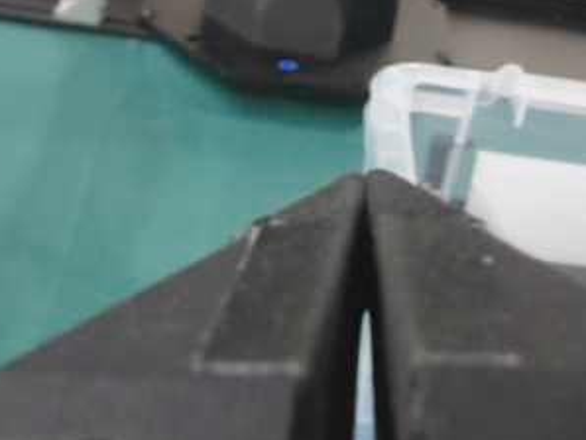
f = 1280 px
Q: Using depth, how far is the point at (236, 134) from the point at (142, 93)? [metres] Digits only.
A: 0.067
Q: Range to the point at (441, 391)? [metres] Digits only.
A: 0.089
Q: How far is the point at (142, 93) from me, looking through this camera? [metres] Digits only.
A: 0.761
